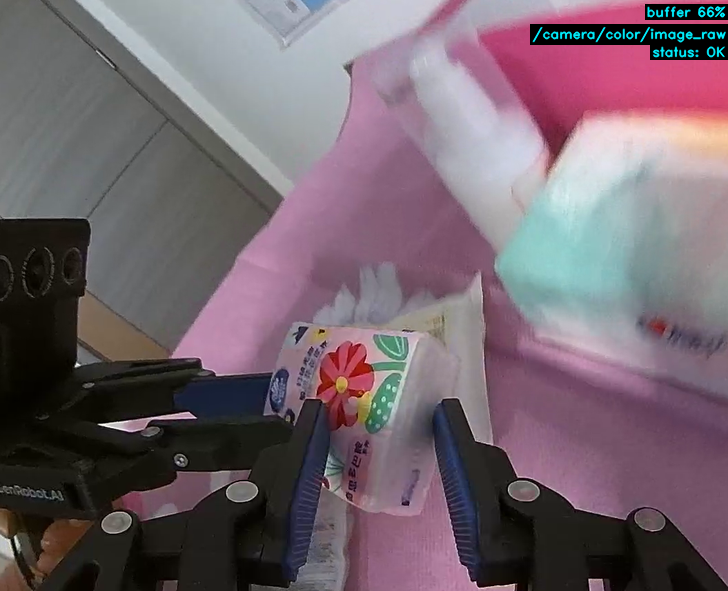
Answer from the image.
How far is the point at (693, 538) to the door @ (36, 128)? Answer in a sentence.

Measured in 3D, the distance from the point at (693, 538) to the door @ (36, 128) is 61.8 inches.

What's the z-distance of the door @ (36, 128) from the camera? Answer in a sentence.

From the viewpoint of this photo, the door @ (36, 128) is 38.4 inches away.

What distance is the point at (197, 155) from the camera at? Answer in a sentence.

Measured from the camera, the point at (197, 155) is 50.4 inches away.

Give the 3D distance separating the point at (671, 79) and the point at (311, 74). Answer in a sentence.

As the crow flies, the point at (671, 79) to the point at (311, 74) is 28.1 inches.

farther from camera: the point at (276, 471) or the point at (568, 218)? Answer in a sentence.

In this photo, of the point at (276, 471) and the point at (568, 218), the more distant one is the point at (568, 218).

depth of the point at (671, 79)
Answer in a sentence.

Seen from the camera, the point at (671, 79) lies at a depth of 4.2 inches.

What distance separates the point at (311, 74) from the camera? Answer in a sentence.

The distance between the lens and the point at (311, 74) is 27.8 inches.

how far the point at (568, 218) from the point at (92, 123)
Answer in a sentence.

The Euclidean distance from the point at (568, 218) to the point at (92, 123) measures 56.6 inches.

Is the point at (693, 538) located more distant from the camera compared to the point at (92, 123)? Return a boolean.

false

